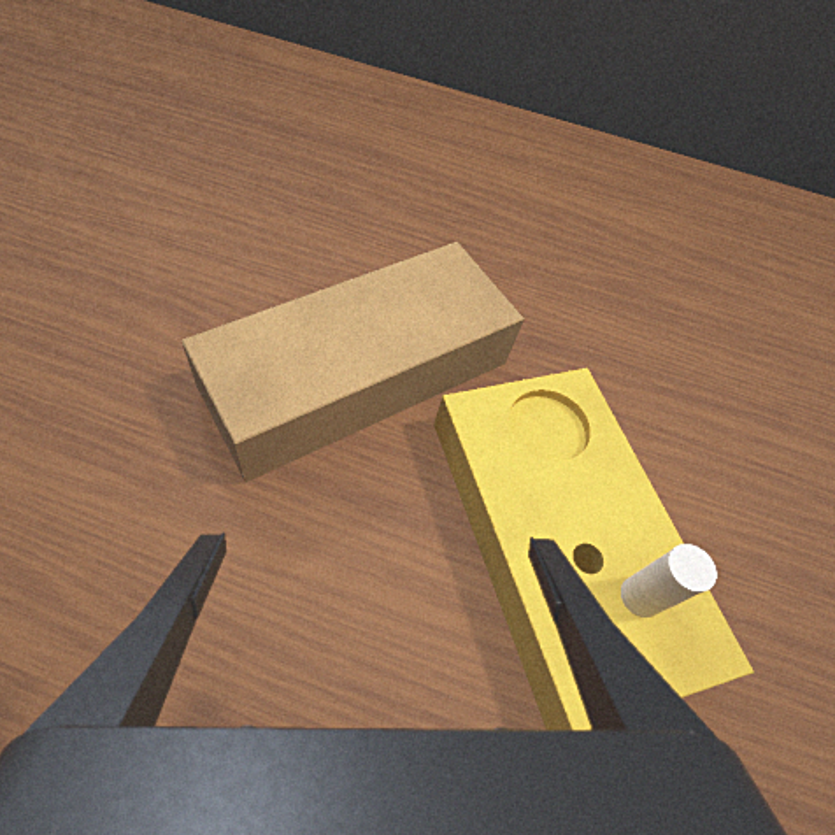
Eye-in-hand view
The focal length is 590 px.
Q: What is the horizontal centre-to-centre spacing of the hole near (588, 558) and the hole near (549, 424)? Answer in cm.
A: 7.6 centimeters
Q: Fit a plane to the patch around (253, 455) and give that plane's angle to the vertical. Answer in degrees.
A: 0 deg
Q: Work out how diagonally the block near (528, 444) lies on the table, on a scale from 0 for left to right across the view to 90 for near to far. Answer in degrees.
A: 73 deg
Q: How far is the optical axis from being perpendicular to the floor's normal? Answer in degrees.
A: 58 deg
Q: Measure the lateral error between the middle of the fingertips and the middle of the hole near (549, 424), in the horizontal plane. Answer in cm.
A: 15.4 centimeters
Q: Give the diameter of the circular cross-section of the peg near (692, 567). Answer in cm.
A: 2.0 centimeters
